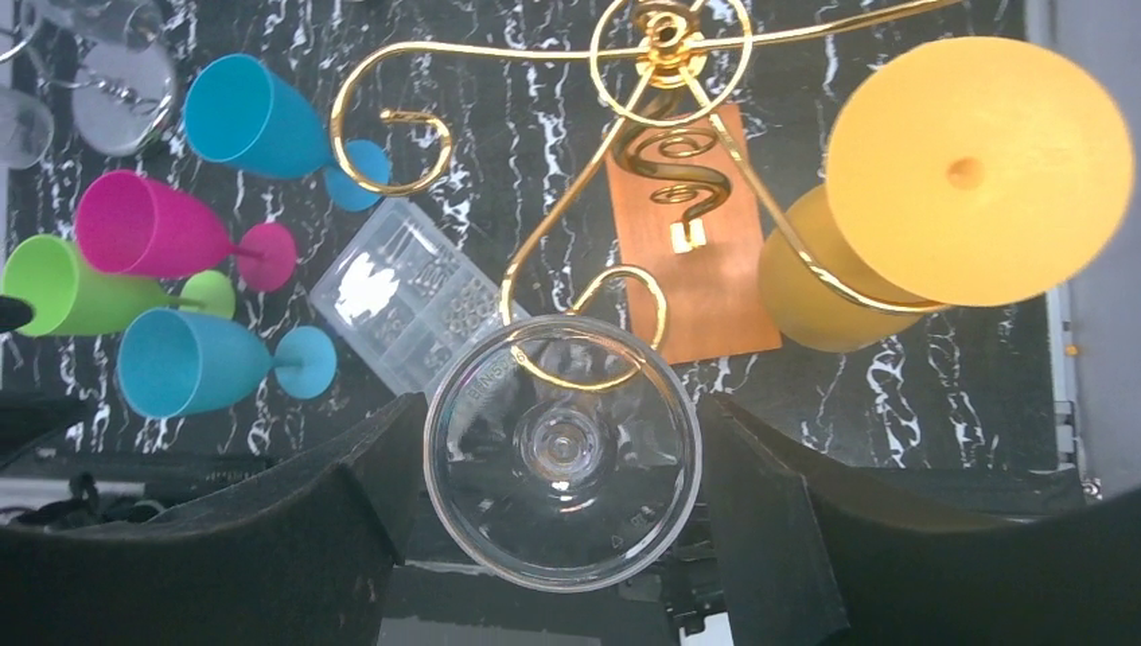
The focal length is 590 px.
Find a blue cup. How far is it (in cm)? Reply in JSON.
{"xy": [176, 382], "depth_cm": 48.2}
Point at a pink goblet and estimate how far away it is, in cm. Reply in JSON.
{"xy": [168, 236], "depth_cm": 46.2}
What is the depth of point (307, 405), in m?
0.600
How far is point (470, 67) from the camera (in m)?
0.576
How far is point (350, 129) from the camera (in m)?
0.605
